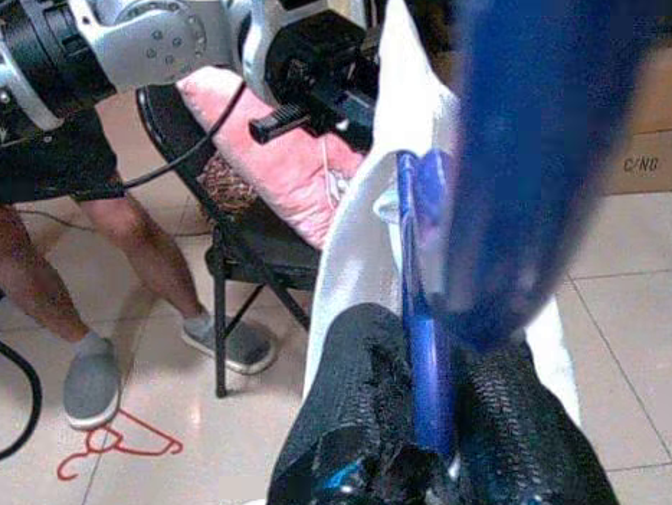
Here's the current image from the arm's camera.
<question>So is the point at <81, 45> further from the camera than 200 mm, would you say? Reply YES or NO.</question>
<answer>YES</answer>
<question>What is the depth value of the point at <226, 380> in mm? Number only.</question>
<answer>1258</answer>
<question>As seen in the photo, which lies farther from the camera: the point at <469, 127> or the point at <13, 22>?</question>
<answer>point at <13, 22></answer>
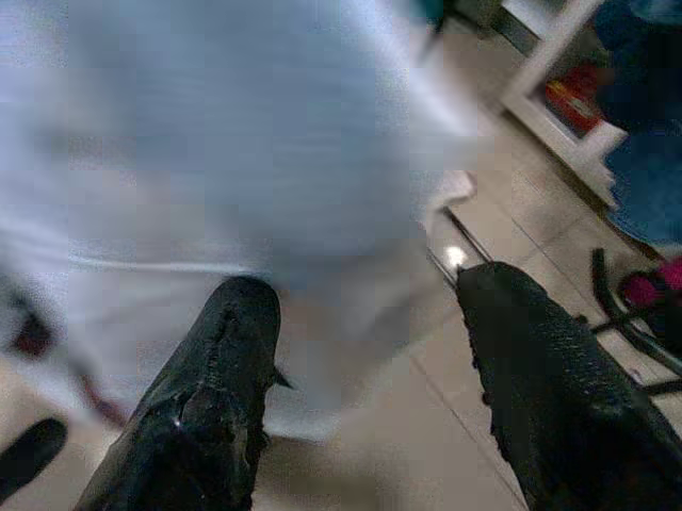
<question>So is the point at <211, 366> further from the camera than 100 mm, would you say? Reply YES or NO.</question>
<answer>NO</answer>
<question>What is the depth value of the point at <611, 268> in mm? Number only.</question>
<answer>989</answer>
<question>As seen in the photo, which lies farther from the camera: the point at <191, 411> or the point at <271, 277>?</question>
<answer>point at <271, 277></answer>
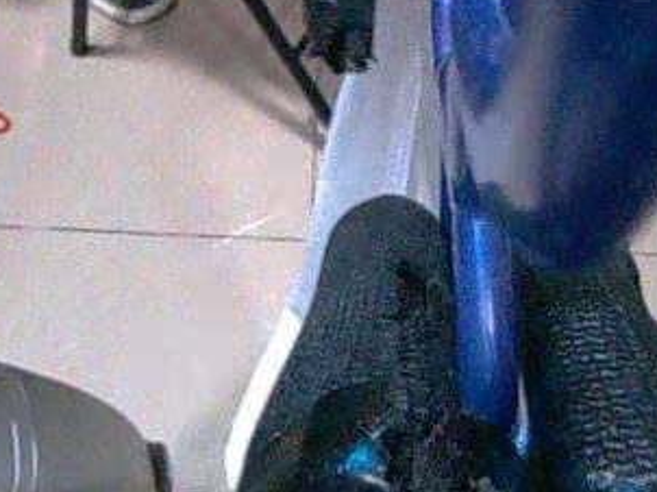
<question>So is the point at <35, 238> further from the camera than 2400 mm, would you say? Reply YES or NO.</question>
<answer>NO</answer>
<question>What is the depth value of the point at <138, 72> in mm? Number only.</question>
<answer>1188</answer>
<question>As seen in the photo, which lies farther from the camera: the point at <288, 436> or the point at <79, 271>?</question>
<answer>point at <79, 271></answer>
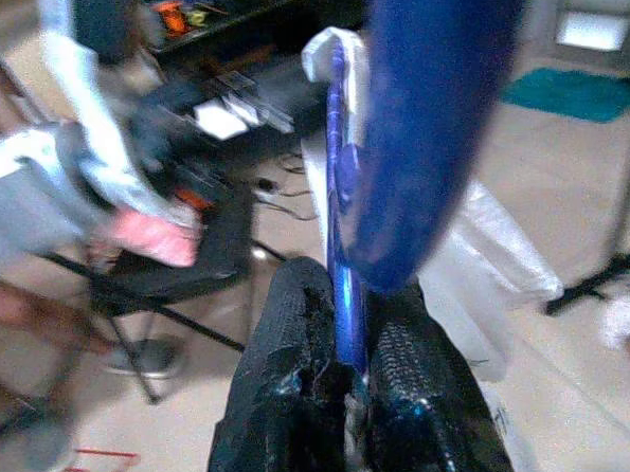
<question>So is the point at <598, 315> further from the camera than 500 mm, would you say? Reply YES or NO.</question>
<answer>YES</answer>
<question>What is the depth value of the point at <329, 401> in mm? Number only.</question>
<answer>62</answer>
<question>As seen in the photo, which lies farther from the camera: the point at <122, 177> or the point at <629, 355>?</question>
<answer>point at <629, 355></answer>
